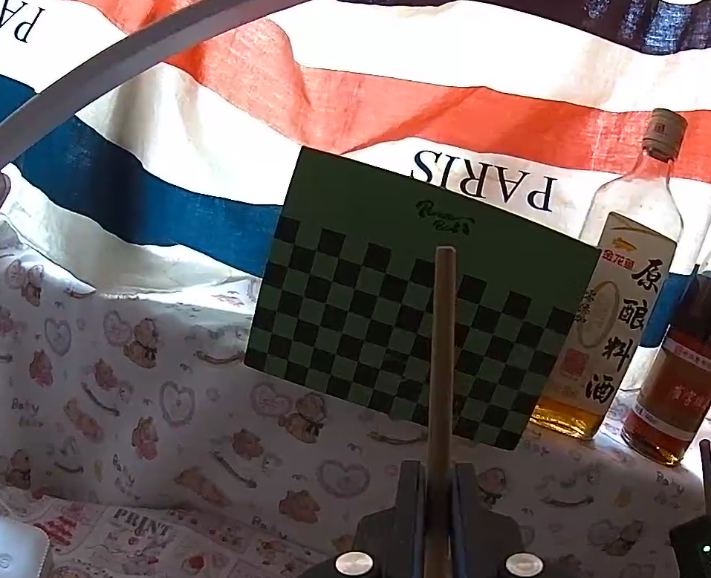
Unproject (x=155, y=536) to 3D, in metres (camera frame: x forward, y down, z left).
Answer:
(0.276, 0.171, 0.155)

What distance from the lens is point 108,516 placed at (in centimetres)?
28.8

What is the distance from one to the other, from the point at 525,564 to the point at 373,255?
0.615 feet

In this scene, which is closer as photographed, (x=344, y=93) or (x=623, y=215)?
(x=623, y=215)

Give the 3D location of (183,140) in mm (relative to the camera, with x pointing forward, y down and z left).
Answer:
(293, -105, 122)

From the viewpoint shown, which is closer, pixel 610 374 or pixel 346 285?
pixel 346 285

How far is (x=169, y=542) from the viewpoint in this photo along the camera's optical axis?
271 millimetres

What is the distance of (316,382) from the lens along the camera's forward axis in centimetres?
26.1

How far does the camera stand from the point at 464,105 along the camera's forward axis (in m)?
0.310

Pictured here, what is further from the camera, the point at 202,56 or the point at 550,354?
the point at 202,56

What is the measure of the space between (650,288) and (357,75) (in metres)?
0.250

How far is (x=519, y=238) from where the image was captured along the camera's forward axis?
0.743ft

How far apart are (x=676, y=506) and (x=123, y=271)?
18.18 inches

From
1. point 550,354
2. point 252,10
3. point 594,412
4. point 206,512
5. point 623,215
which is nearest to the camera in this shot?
point 252,10

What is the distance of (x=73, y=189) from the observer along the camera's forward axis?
0.940 feet

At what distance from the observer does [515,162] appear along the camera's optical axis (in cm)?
36.1

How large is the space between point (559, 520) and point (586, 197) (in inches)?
10.33

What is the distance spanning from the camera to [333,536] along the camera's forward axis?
29.9cm

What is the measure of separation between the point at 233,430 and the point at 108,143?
231 millimetres

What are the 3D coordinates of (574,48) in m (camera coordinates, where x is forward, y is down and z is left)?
(0.283, -0.189, -0.154)

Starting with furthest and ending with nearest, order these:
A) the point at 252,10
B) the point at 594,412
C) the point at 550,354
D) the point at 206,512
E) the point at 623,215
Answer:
1. the point at 206,512
2. the point at 594,412
3. the point at 623,215
4. the point at 550,354
5. the point at 252,10

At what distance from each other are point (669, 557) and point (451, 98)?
1.338ft

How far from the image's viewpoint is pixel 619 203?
268 millimetres
